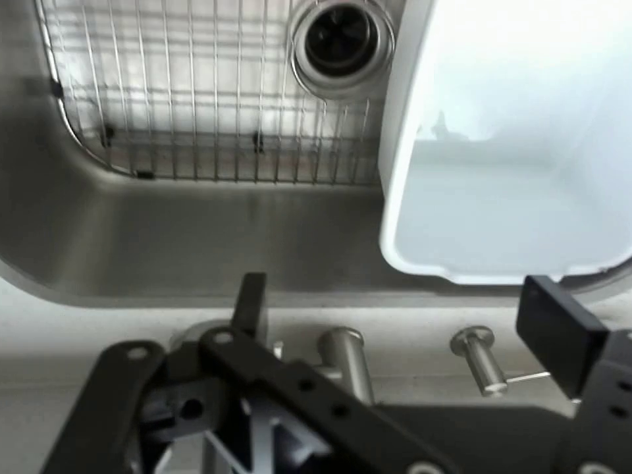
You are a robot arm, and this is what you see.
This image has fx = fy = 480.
Question: When you look at this photo, can you tell me which of the two, the counter located at (93, 336) or the white tub located at (488, 210), is positioned farther away from the camera that took it?
Answer: the white tub

Question: What is the depth value of the drain located at (340, 39), in inches?
Answer: about 22.9 inches

Question: 30 inches — is the small soap pump located at (478, 358) closer than that to the camera?
Answer: yes

Question: Give the depth of the steel sink located at (244, 257) relative to the camera. Report lengths in inches.
Answer: about 22.3 inches

Question: How do the point at (530, 182) and the point at (625, 414) compare, which is closer to the camera?
Answer: the point at (625, 414)

Question: What is the distance between the camera and the point at (342, 161), in inches?
Answer: about 26.4 inches

Question: How far is the point at (600, 151) from where the picture was taken, in inches?
Answer: about 23.5 inches

